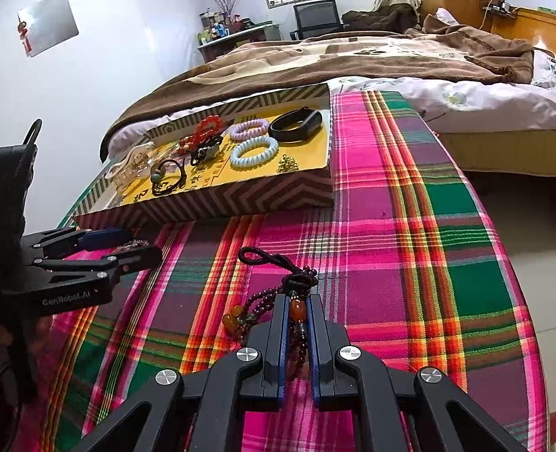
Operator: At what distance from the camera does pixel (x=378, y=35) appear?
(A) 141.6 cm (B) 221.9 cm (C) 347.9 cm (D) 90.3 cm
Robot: A
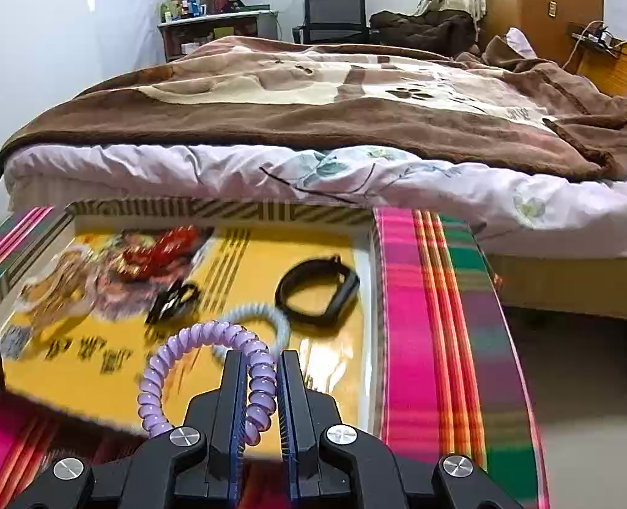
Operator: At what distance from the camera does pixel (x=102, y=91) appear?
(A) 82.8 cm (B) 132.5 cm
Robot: A
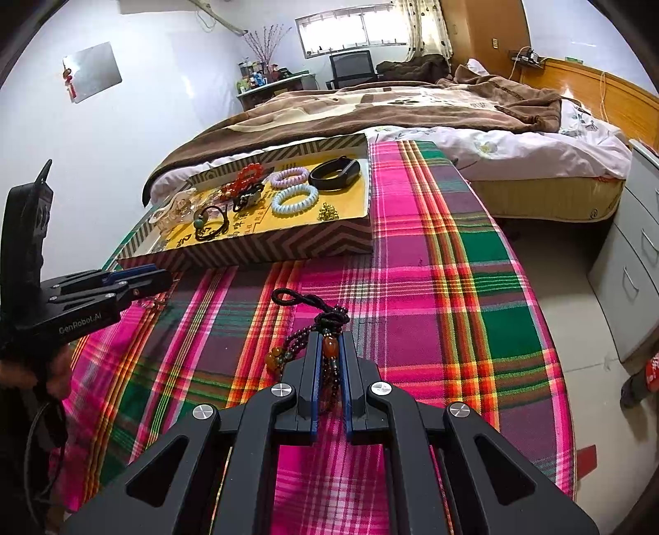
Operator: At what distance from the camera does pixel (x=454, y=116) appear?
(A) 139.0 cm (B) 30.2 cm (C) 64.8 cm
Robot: C
